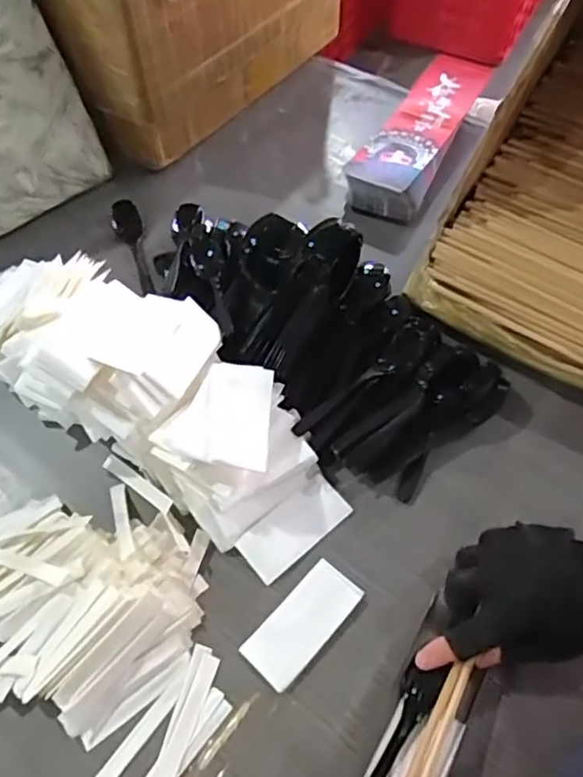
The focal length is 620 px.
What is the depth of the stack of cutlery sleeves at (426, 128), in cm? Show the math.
Opposite edges: (452, 57), (367, 214)
Actual size: about 22.4 cm
Size in pixels = sqrt((452 - 367)^2 + (214 - 57)^2) = 179 px
Distance = focal length * actual size / size in pixels = 620 * 22.4 / 179 = 77.6 cm
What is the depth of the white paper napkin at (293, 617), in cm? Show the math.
Opposite edges: (346, 576), (258, 672)
Actual size: about 10.0 cm
Size in pixels = sqrt((346 - 258)^2 + (672 - 576)^2) = 130 px
Distance = focal length * actual size / size in pixels = 620 * 10.0 / 130 = 47.7 cm
